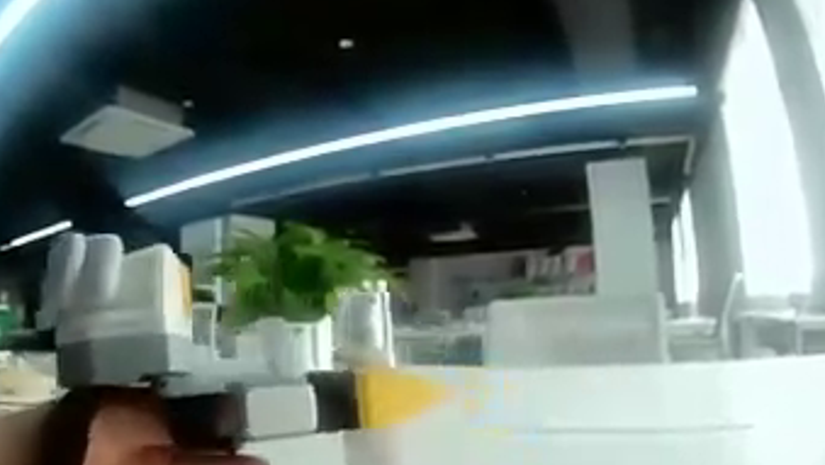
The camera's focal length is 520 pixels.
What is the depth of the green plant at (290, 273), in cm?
101.0
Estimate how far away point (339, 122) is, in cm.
396.6
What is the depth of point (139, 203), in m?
4.967
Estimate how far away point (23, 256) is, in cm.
465.0
